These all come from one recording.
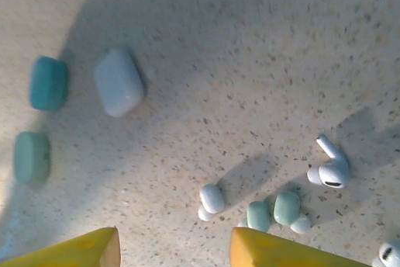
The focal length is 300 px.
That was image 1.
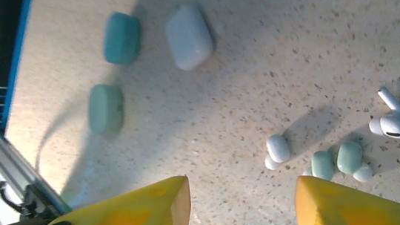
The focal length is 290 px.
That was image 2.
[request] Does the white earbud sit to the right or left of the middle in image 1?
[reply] right
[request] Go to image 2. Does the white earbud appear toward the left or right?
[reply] right
